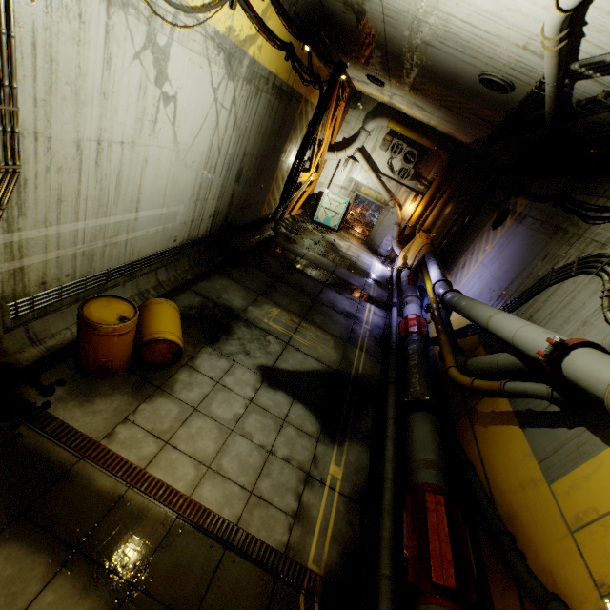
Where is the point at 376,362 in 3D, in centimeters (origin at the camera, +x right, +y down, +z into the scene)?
(208, 169, 895)

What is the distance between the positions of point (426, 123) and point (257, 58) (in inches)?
482

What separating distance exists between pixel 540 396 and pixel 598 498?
134 centimetres

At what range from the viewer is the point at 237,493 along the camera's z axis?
4.52m

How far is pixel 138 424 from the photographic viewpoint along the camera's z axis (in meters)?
4.73

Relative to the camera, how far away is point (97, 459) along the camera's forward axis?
412cm

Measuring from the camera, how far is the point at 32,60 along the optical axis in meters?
3.28

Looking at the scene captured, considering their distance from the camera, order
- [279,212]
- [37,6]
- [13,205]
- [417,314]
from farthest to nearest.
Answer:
1. [279,212]
2. [417,314]
3. [13,205]
4. [37,6]

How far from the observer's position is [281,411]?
609 centimetres

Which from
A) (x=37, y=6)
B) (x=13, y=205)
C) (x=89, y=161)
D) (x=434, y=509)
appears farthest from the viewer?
(x=434, y=509)

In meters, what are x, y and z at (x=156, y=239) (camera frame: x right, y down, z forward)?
(-3.34, -1.47, 6.87)

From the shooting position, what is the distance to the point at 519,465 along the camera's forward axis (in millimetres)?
5086

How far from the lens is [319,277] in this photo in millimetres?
12305

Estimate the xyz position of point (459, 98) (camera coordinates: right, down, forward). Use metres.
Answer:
(4.73, -6.31, 9.32)

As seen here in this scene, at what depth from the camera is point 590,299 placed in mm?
5477

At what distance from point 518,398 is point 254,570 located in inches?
212

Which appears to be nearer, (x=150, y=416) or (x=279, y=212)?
(x=150, y=416)

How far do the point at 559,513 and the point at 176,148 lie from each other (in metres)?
8.59

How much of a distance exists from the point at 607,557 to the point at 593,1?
250 inches

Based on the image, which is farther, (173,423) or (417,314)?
(417,314)

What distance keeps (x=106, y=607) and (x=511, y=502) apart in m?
5.62

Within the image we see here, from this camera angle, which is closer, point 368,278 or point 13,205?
point 13,205

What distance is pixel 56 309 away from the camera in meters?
5.27
